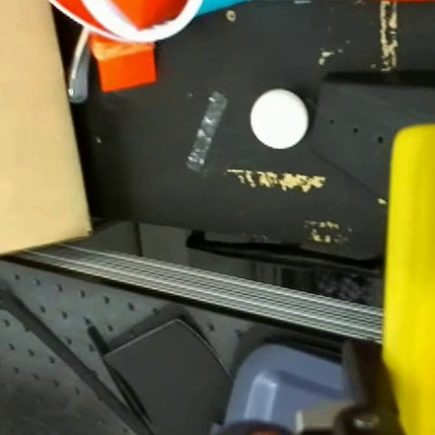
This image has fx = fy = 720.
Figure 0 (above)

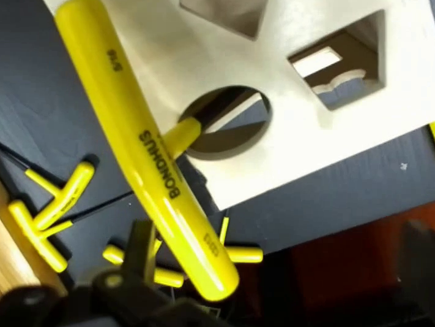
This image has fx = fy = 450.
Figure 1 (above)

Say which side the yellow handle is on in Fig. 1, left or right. left
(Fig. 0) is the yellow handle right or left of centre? right
